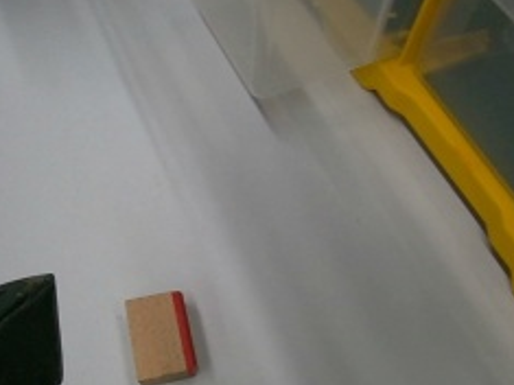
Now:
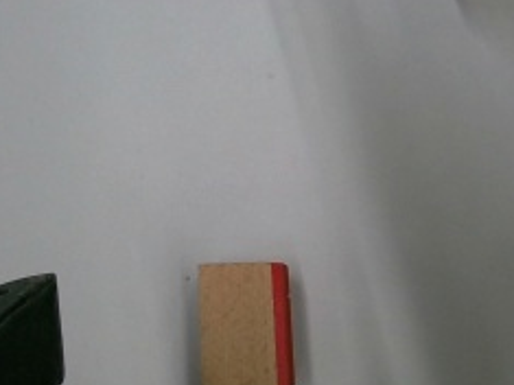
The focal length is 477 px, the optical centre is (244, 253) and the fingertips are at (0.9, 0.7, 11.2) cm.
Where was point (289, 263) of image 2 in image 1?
[184, 291]
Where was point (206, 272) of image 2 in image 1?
[131, 304]
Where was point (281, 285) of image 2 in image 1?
[179, 304]
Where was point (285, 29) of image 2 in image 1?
[164, 155]
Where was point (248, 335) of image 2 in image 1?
[162, 338]
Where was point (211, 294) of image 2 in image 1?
[135, 317]
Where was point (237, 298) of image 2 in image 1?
[152, 316]
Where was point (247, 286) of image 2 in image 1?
[158, 308]
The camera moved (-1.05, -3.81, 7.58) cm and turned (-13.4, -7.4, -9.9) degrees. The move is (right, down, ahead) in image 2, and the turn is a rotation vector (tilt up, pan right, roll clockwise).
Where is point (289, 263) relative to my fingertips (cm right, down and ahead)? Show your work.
Same point in image 1: (184, 291)
Lens distortion: small
Without the rotation = (184, 291) rotated by (13.4, 7.4, 9.9) degrees = (250, 174)
Parallax in y = 174 - 263 = -89 px
Pixels from centre = 174 - 253 = -79 px
Depth = (focal length × move down - pixels from centre × move ahead) / parallax = (477 × (-3.81) - (-79) × 7.58) / (-89) = (-1817.37 - (-598.82)) / (-89) = -1218.55 / (-89) = 13.7 cm
Right of the camera = (x - centre x) × depth / focal length = (289 - 244) × 13.7 / 477 = 1.3 cm
Down from the camera = (y - centre y) × depth / focal length = (263 - 253) × 13.7 / 477 = 0.3 cm
Offset = (right, down, depth) - fingertips = (1.3, 0.3, 13.7) - (0.9, 0.7, 11.2) = (0.4, -0.4, 2.5) cm
Between the fingers? no
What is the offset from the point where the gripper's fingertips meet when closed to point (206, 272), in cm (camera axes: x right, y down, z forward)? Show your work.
Same point in image 1: (131, 304)
Lens distortion: small
Without the rotation = (131, 304) rotated by (13.4, 7.4, 9.9) degrees = (197, 178)
Parallax in y = 178 - 272 = -94 px
Pixels from centre = 178 - 253 = -75 px
Depth = (focal length × move down - pixels from centre × move ahead) / parallax = (477 × (-3.81) - (-75) × 7.58) / (-94) = (-1817.37 - (-568.5)) / (-94) = -1248.87 / (-94) = 13.3 cm
Right of the camera = (x - centre x) × depth / focal length = (206 - 244) × 13.3 / 477 = -1.1 cm
Down from the camera = (y - centre y) × depth / focal length = (272 - 253) × 13.3 / 477 = 0.5 cm
Offset = (right, down, depth) - fingertips = (-1.1, 0.5, 13.3) - (0.9, 0.7, 11.2) = (-2.0, -0.2, 2.1) cm
Between the fingers? no
